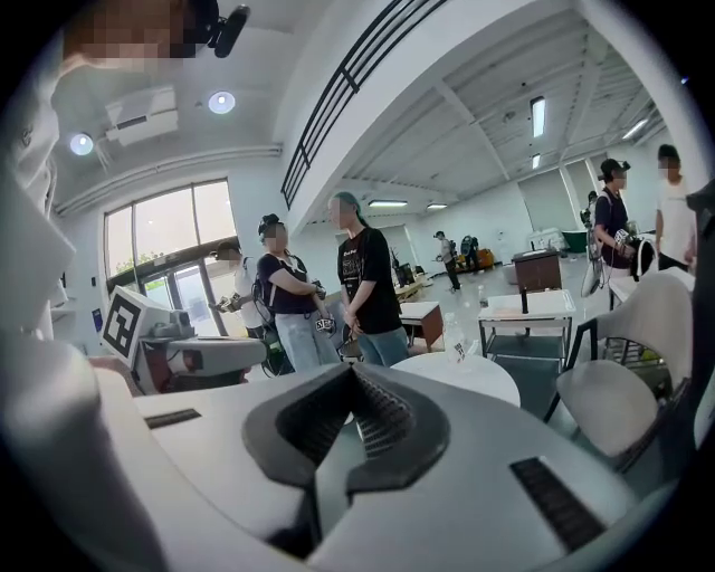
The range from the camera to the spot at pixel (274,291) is 107.5cm.
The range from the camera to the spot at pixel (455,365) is 46.1cm.
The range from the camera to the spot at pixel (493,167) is 302.0cm.
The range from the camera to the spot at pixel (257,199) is 357.8cm.
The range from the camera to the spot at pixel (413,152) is 224.1cm.
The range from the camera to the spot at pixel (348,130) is 149.2cm.
